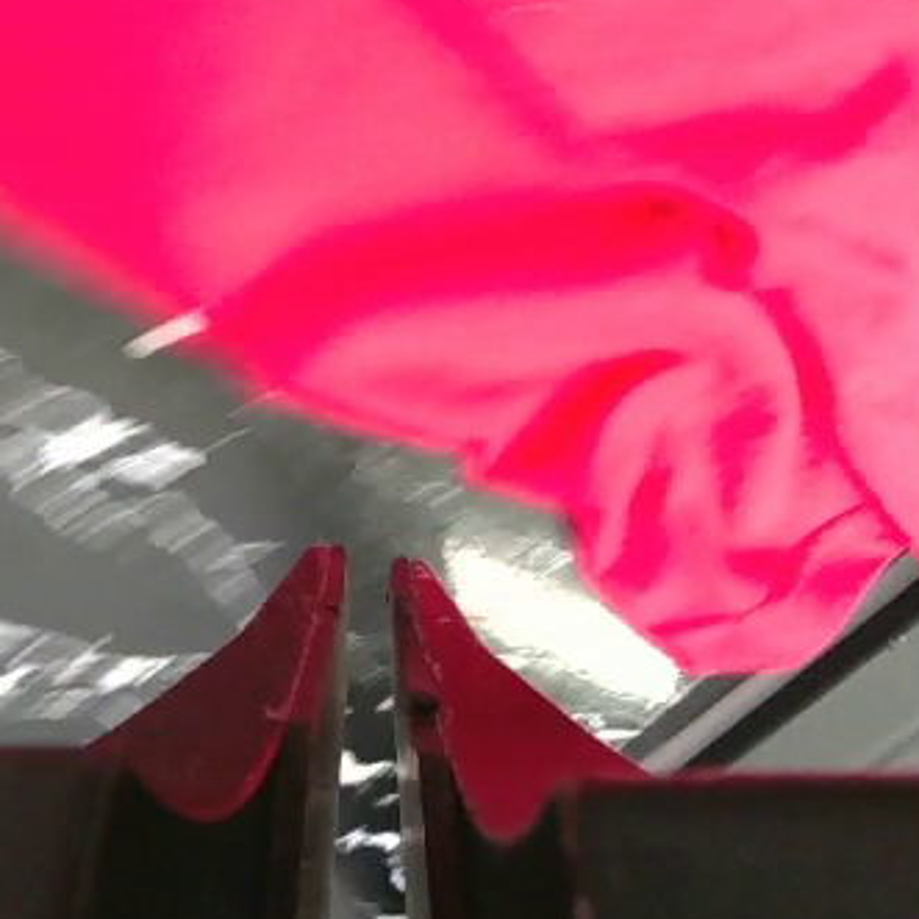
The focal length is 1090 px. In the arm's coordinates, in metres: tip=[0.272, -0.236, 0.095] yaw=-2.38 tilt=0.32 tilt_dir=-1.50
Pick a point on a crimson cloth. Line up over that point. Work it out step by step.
Crimson cloth: at (745, 154)
Where the gripper would land: (293, 314)
Error right in the picture: about 0.086 m
Error up in the picture: about 0.029 m
Picture right, in the arm's axes = (cos(yaw), sin(yaw)) = (cos(-2.38), sin(-2.38)) = (-0.724, -0.690)
Picture up, in the arm's axes = (-sin(yaw), cos(yaw)) = (0.690, -0.724)
Move = error right * picture right + error up * picture up = 0.086 * (-0.724, -0.690) + 0.029 * (0.690, -0.724) = (-0.042, -0.080) m
Target = tip + move = (0.272, -0.236) + (-0.042, -0.080) = (0.230, -0.316) m
Length of the move = sqrt((-0.042)^2 + (-0.080)^2) = 0.090 m
Lined up before moving (within 0.02 m)? 0.090 >= 0.02, so no
